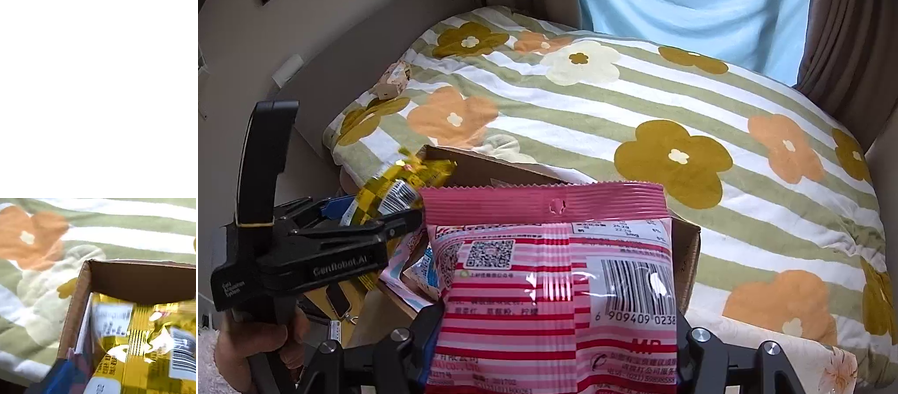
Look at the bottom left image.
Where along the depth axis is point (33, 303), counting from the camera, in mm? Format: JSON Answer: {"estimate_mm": 522}
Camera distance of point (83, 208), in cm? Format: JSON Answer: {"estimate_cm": 69.2}
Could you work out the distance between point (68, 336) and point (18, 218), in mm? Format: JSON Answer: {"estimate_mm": 583}
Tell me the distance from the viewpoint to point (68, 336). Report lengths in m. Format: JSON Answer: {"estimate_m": 0.171}
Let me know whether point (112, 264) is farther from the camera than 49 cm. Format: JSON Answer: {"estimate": false}
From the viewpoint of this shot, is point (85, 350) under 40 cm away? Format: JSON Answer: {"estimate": true}
